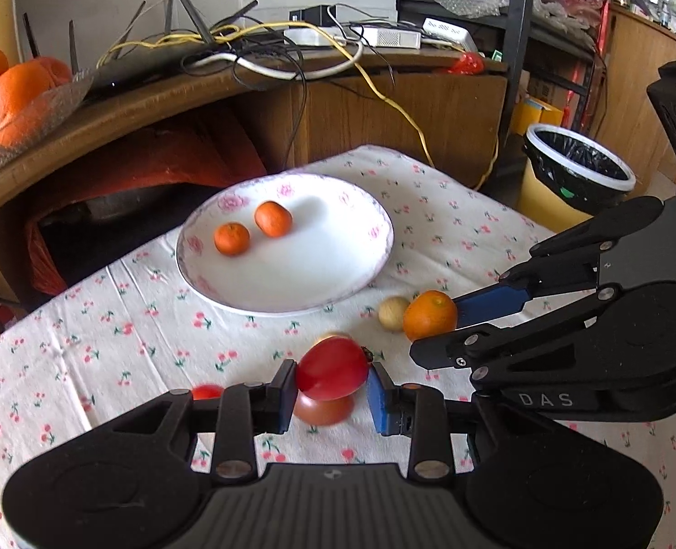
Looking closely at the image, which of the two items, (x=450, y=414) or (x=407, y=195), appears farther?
(x=407, y=195)

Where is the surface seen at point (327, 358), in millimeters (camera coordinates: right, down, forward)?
(-4, 35, 140)

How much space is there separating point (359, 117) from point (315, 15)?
0.23 meters

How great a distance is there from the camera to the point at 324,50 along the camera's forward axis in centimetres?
40.5

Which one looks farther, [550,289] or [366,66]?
[366,66]

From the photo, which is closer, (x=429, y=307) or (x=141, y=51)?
(x=429, y=307)

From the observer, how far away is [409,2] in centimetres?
64.0

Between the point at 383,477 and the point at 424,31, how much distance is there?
2.537ft

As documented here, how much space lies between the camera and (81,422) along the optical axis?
0.17 metres

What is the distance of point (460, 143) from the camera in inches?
21.65

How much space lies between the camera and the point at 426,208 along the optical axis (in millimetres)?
354

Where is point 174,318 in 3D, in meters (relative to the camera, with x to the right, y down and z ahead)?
(-0.128, 0.034, 0.242)

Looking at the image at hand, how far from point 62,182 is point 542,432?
48.4 centimetres

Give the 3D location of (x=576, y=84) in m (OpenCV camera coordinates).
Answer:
(0.811, -0.657, 0.797)

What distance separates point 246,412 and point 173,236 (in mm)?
283

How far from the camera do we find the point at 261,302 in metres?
0.25

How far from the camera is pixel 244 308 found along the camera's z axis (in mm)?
227

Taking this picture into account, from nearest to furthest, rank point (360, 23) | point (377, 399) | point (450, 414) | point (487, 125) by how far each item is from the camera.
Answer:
1. point (450, 414)
2. point (377, 399)
3. point (360, 23)
4. point (487, 125)

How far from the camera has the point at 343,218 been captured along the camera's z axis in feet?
1.05

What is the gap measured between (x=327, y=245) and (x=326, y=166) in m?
0.14

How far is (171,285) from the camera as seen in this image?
0.27 metres

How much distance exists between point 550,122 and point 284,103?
0.92 m

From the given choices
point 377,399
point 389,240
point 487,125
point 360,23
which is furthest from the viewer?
point 487,125
